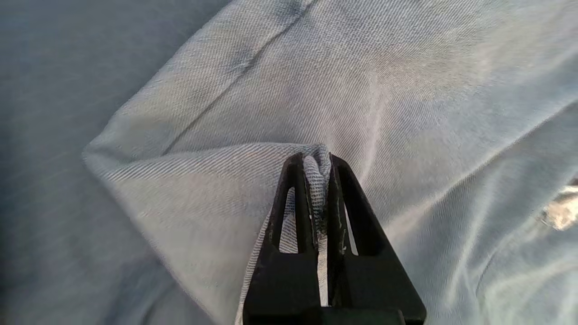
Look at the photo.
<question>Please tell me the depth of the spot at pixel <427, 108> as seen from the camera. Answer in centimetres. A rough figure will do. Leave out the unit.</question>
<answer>17</answer>
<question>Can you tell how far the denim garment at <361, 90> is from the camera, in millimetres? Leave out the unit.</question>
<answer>148</answer>
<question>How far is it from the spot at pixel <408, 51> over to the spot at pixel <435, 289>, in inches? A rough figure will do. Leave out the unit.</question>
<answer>6</answer>
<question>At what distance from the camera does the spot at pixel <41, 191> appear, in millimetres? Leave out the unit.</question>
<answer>145</answer>
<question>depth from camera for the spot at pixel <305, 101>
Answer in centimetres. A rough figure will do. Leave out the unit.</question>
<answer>14</answer>
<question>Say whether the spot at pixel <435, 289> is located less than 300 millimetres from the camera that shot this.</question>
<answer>Yes.</answer>
